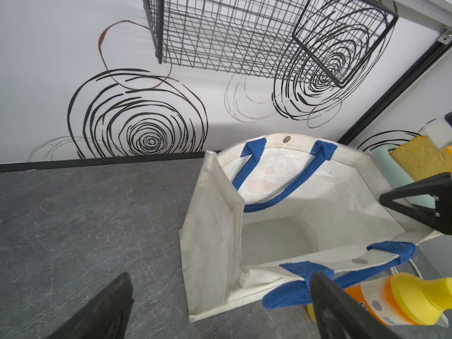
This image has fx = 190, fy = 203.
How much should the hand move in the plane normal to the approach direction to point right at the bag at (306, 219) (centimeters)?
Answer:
20.2 centimeters to the right / 20.9 centimeters down.
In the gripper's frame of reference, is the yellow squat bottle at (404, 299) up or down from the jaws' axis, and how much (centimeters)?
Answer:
15.2 centimeters down.
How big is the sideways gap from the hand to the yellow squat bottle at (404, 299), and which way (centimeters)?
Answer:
23.0 centimeters to the right.
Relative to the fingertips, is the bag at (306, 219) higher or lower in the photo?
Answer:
Higher.
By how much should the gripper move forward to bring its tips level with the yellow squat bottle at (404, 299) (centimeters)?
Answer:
8.1 centimeters.
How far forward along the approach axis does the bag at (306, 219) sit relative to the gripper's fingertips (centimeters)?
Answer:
28.9 centimeters.
